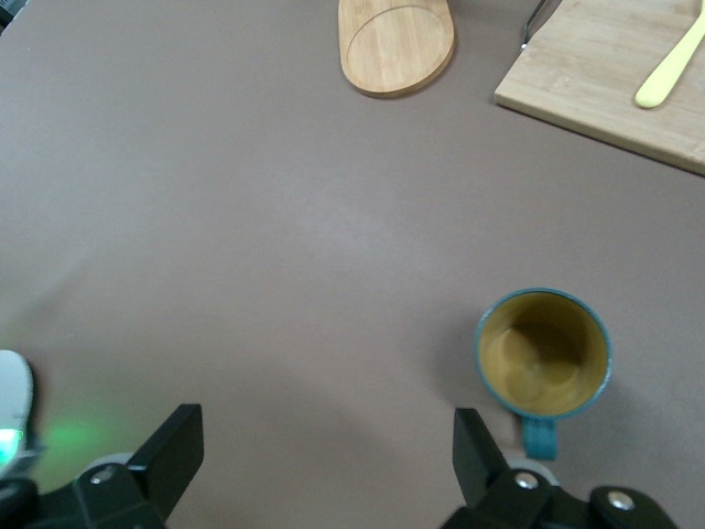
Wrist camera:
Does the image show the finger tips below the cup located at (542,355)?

yes

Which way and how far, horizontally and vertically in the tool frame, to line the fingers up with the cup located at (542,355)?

0.166 m to the right; 0.027 m down

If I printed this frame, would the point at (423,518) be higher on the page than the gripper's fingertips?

no

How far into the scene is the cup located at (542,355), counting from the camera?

about 0.356 m

